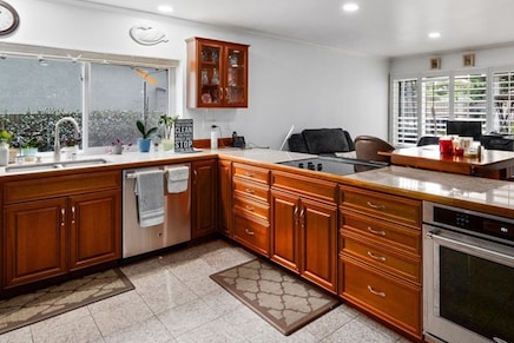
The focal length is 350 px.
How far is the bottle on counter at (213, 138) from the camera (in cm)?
410.5
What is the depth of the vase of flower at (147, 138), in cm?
368.4
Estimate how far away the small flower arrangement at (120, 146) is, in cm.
363.6
